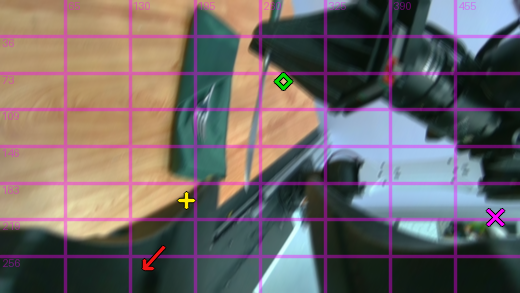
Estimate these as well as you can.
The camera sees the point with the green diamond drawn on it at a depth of 0.622 metres.
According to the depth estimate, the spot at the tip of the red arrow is 0.060 metres from the camera.
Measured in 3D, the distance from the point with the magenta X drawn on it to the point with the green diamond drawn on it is 0.669 metres.
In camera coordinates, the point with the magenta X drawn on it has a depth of 0.694 metres.
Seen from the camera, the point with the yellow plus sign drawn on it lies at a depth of 0.104 metres.
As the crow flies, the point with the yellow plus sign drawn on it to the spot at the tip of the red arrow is 0.045 metres.
